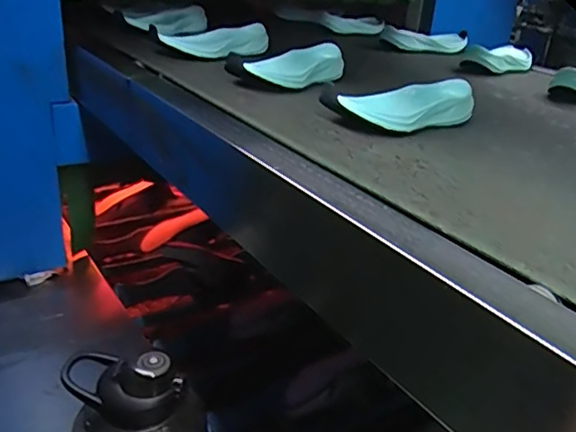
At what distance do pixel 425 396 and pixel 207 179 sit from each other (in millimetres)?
420

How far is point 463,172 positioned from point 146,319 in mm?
803

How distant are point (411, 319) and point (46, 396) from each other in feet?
1.748

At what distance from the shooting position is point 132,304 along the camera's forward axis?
3.832ft

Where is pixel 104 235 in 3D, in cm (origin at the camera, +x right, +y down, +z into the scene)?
(-41.0, 4.4, 129.5)

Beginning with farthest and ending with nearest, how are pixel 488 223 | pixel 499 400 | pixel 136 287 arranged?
1. pixel 136 287
2. pixel 499 400
3. pixel 488 223

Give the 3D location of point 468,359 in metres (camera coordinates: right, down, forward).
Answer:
(0.204, 0.163, 0.628)

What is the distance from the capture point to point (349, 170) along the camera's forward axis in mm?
489

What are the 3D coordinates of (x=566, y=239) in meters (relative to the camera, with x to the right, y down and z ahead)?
(0.201, 0.017, 0.396)

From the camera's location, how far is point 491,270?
33.1cm

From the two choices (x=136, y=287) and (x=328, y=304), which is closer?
(x=328, y=304)

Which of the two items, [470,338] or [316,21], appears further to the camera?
[316,21]

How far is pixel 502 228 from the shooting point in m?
0.405

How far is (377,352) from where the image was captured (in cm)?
63.0

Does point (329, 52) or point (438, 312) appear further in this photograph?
point (329, 52)

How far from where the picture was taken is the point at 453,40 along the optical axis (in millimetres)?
1160

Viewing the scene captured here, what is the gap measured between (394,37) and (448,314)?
65.6cm

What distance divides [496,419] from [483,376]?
0.049m

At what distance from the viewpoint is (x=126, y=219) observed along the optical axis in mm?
1383

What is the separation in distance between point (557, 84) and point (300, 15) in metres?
0.675

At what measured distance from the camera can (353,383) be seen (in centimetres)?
84.4

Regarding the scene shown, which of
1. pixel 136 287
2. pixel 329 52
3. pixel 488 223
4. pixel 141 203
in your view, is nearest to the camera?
pixel 488 223

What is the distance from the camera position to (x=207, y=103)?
61.8cm
